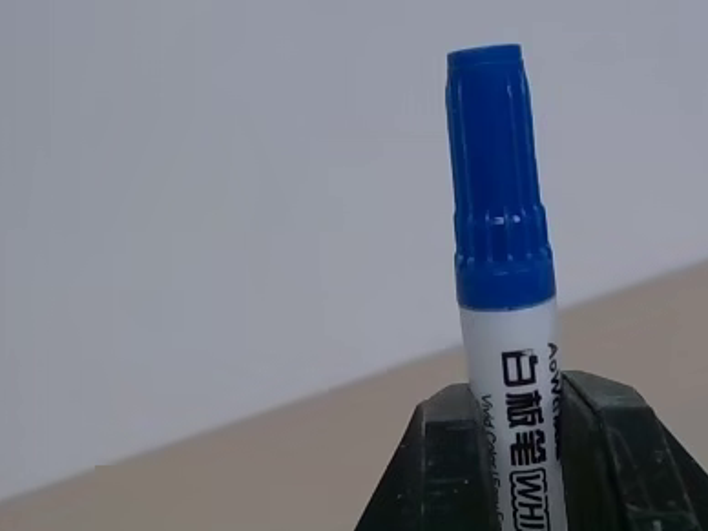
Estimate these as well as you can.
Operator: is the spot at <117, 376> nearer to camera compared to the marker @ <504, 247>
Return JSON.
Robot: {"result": false}
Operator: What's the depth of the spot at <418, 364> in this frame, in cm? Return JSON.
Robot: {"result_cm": 61}
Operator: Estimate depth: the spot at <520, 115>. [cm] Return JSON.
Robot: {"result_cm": 9}
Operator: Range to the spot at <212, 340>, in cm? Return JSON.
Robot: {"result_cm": 57}
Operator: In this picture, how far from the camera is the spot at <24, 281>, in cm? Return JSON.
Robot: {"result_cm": 53}
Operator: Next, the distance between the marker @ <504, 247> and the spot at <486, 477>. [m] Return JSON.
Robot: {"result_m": 0.03}
